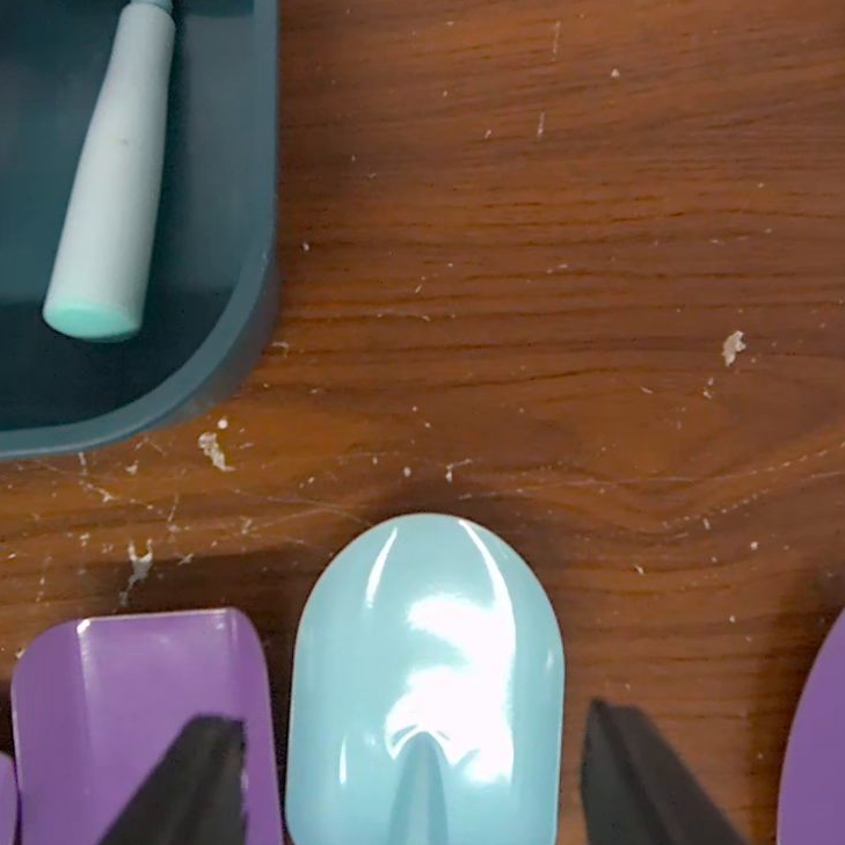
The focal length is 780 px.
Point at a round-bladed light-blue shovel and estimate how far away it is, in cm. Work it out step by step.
Position in the image: (427, 676)
Edges: (289, 754), (559, 769)
Apparent span = √((559 − 289)² + (769 − 754)²) = 270 px
Physical span ≈ 7.2 cm
Distance = focal length × physical span / apparent span = 780 × 7.2 / 270 = 20.8 cm
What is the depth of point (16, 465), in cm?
24.3
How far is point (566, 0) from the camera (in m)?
0.275
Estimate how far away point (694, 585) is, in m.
0.229
